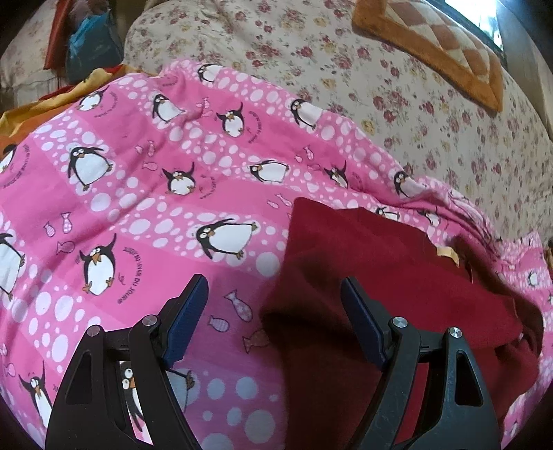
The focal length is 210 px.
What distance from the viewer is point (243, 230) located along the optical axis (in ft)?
0.613

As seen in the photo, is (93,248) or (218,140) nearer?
(93,248)

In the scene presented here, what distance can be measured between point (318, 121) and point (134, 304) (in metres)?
0.315

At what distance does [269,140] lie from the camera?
0.303 m

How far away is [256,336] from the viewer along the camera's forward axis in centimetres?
12.2

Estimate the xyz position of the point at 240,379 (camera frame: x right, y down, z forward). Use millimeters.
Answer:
(-19, 88, 99)

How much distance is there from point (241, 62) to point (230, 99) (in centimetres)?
10.8

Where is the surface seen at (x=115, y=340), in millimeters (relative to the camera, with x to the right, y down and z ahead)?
(-66, 48, 61)

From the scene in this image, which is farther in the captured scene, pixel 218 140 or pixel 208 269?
pixel 218 140

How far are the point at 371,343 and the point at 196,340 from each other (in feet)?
0.320

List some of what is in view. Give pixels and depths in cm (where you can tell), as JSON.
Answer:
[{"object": "orange patchwork cushion", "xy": [432, 42]}, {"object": "dark red garment", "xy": [373, 277]}, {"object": "floral cover", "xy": [397, 87], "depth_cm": 27.1}, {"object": "pink penguin-print sheet", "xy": [145, 194], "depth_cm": 20.1}, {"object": "small pale tag", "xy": [448, 254], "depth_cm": 22.6}]

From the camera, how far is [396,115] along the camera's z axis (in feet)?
0.937

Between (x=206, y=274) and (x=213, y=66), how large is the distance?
346mm

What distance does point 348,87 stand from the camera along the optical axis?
295 millimetres

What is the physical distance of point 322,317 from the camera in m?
0.112

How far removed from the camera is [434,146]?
0.290m

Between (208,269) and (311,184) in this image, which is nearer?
(208,269)

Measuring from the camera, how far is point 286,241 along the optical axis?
19.1 cm
